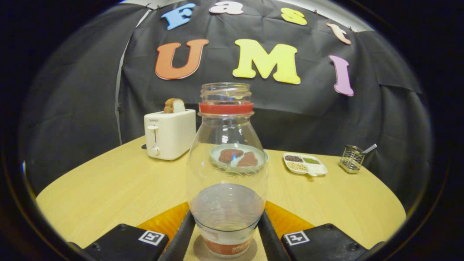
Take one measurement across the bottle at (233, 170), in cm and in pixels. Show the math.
Real size ~ 5.8 cm
Endpoints: (186, 170), (267, 170)
Size in pixels = 267 - 186 = 81 px
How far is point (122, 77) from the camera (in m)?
0.596
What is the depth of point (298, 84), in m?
0.562
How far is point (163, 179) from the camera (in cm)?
31.8
